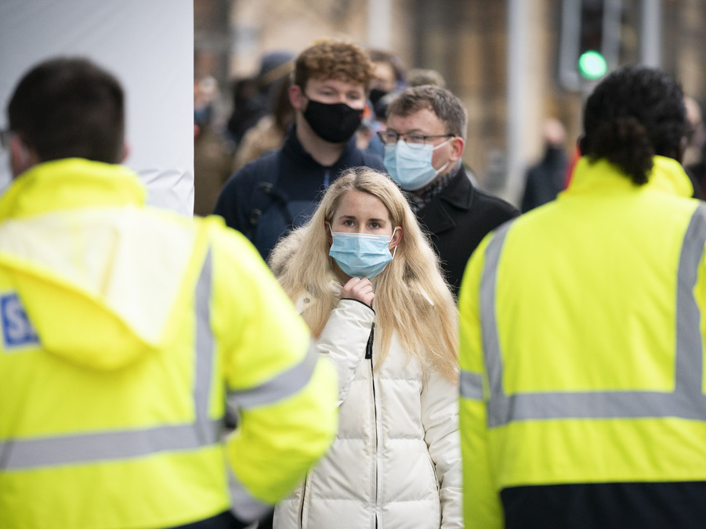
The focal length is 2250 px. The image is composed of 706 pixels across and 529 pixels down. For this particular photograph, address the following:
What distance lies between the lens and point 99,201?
4.81 meters

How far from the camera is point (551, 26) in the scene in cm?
4655

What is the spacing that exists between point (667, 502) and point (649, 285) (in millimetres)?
535

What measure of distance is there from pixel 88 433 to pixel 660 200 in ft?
5.84

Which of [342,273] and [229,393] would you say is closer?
[229,393]

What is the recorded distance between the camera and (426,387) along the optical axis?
7.50 meters

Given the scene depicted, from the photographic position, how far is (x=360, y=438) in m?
7.25

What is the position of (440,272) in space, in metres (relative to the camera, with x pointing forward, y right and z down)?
(9.52, 0.37, 0.03)

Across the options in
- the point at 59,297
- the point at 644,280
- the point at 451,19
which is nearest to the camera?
the point at 59,297

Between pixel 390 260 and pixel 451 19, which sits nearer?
pixel 390 260

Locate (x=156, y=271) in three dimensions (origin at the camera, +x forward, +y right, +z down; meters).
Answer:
(4.72, -0.41, 0.01)

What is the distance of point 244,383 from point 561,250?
1.19 meters

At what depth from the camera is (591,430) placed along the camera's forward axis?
220 inches

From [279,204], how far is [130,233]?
19.7 feet

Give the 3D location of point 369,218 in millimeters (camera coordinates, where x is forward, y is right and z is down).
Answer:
(8203, 60, -167)

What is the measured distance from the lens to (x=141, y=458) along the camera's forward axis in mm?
4721

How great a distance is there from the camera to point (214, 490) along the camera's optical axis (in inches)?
194

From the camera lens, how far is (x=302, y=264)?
816 centimetres

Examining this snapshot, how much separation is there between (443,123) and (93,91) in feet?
18.0

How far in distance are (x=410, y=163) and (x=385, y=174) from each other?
1.45 meters

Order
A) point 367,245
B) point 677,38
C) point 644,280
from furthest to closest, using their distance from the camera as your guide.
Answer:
point 677,38, point 367,245, point 644,280

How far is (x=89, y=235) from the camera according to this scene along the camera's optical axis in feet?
15.4

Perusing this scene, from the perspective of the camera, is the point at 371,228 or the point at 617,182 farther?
the point at 371,228
